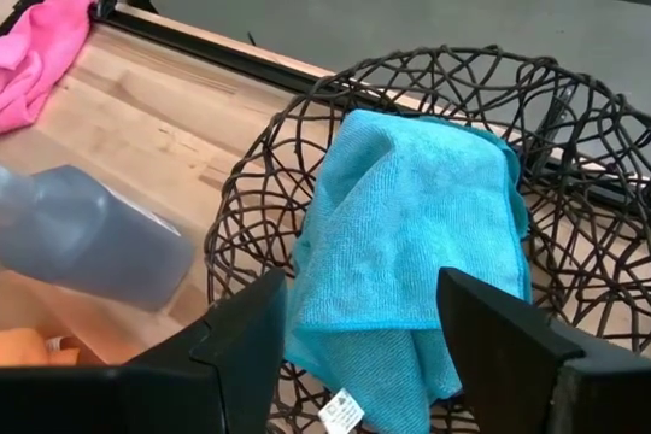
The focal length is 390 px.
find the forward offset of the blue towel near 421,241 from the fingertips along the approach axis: That'd be 12.7 cm.
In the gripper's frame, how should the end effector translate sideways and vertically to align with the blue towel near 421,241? Move 4.5 cm right and 4.3 cm down.
